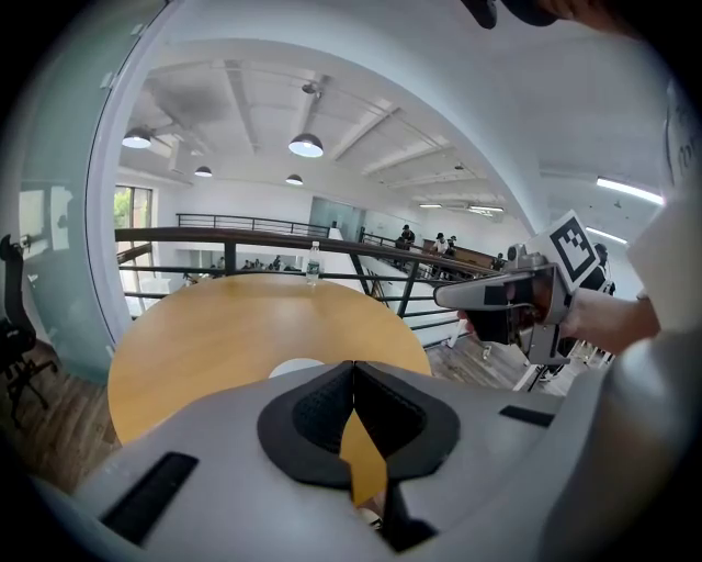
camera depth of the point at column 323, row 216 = 6429 millimetres
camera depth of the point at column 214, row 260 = 5021 millimetres
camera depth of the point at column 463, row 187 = 4679 millimetres
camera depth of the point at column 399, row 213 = 7354 millimetres
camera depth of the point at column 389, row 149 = 4240 millimetres
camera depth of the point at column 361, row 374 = 100 millimetres
